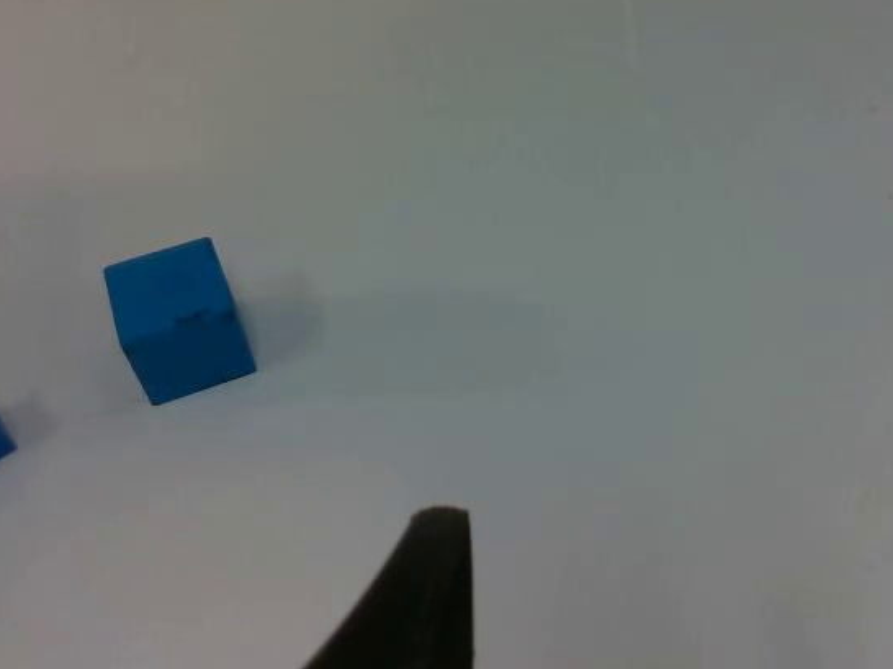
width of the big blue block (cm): 4.9
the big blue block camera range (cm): 43.5
